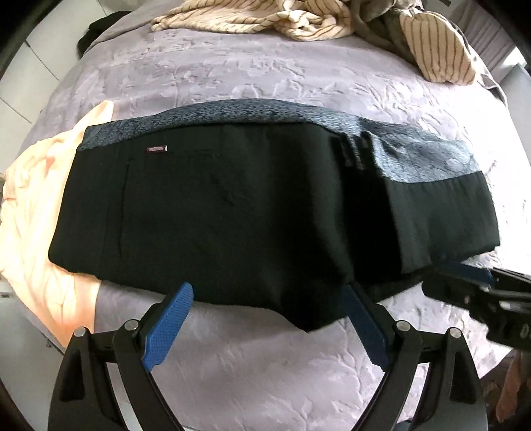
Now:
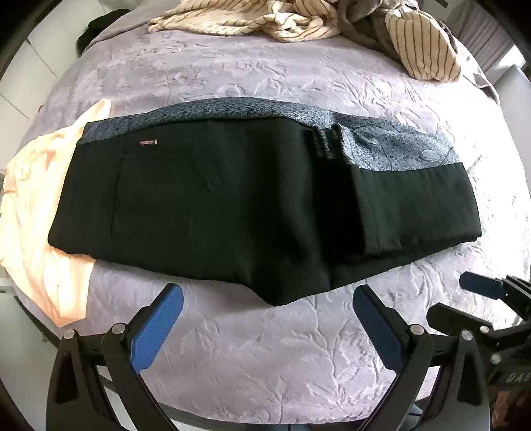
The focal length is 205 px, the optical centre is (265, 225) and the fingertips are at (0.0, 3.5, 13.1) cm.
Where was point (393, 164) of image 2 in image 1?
[420, 175]
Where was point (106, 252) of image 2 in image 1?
[113, 270]
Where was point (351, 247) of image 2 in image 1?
[386, 265]
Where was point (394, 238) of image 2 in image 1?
[425, 254]
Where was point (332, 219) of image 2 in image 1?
[365, 236]
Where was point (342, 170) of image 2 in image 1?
[375, 183]
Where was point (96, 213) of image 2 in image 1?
[101, 227]
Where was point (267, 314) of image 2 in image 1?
[295, 337]
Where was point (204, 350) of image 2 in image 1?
[227, 375]
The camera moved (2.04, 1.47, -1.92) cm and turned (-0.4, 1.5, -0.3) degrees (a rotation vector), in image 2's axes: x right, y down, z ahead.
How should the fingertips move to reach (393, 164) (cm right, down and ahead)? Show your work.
Same point in image 1: (420, 175)
Lens distortion: too large to triangulate
Depth ≈ 19.9 cm
Right of the camera ≈ 15.0 cm
Down from the camera ≈ -7.1 cm
Offset = (right, down, depth) - fingertips = (15.0, -7.1, 19.9) - (0.0, 3.5, 13.1) = (15.0, -10.6, 6.8) cm
Between the fingers? no
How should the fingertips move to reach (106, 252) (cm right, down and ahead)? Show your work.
Same point in image 1: (113, 270)
Lens distortion: too large to triangulate
Depth ≈ 18.3 cm
Right of the camera ≈ -18.3 cm
Down from the camera ≈ 3.2 cm
Offset = (right, down, depth) - fingertips = (-18.3, 3.2, 18.3) - (0.0, 3.5, 13.1) = (-18.3, -0.3, 5.2) cm
Between the fingers? no
